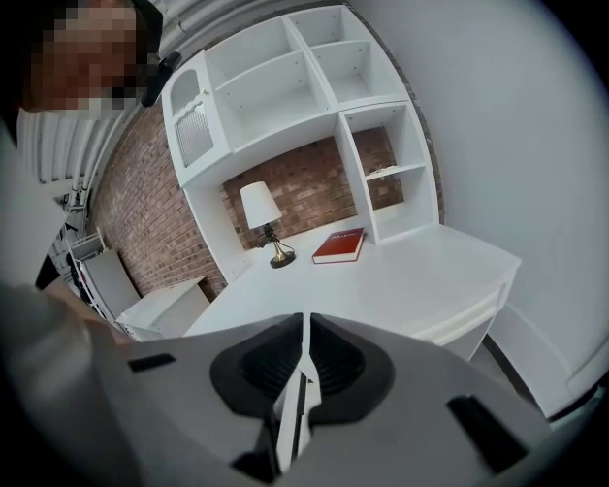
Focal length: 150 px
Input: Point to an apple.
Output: apple not found
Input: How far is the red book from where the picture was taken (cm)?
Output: 57.3
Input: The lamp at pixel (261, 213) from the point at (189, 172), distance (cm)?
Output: 36.6
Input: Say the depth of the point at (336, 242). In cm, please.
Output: 61.3
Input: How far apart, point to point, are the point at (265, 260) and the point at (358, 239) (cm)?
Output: 51.9
